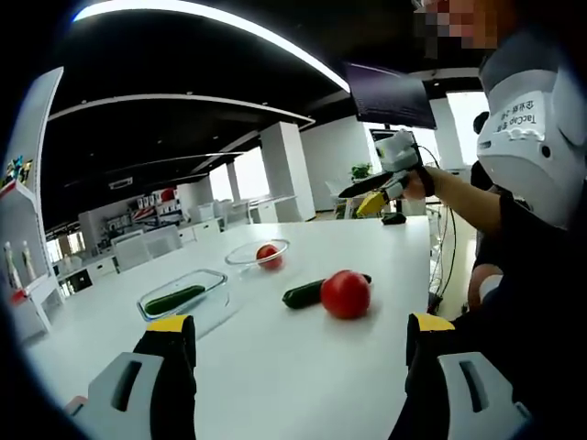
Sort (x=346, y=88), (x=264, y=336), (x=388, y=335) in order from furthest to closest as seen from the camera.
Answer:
(x=346, y=88) → (x=264, y=336) → (x=388, y=335)

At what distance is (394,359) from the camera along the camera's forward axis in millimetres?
162

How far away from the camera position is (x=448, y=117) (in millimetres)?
3014

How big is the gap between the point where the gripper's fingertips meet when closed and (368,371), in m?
0.143

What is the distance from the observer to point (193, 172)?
557.4 cm

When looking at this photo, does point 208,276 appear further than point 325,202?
No

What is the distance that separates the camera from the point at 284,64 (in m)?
2.295

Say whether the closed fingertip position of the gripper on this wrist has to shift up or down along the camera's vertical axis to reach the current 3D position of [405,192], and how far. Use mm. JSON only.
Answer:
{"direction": "up", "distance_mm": 112}

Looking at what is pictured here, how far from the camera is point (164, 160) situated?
4.196m

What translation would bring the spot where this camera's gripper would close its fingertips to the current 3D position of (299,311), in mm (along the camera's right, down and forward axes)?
(1, 99, 182)

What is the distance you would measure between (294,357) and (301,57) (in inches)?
108.83

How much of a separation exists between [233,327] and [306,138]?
220.12 inches

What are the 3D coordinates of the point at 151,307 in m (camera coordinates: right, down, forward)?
(-0.291, 0.166, 0.270)

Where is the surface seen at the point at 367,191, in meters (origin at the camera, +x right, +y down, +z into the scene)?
(0.152, -0.072, 0.419)

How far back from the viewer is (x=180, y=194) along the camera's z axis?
224.30 inches

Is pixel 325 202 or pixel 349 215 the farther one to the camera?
pixel 325 202

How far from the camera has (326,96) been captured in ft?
11.860

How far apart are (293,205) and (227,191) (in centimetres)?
249.5

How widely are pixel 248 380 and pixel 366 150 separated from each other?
16.330 ft

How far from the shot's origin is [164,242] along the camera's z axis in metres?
0.973

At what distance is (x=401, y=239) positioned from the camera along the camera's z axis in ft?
1.671

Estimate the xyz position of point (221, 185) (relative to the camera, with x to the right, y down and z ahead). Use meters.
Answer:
(-2.444, -1.158, 5.601)

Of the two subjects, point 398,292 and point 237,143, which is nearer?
point 398,292

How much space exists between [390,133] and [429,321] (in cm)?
103.3

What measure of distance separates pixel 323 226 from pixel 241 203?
2.329 m

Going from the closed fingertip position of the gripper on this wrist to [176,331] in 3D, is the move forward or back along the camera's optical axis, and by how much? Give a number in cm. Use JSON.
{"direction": "back", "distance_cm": 5.5}

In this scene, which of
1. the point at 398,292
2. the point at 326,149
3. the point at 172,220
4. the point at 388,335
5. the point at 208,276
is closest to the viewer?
the point at 388,335
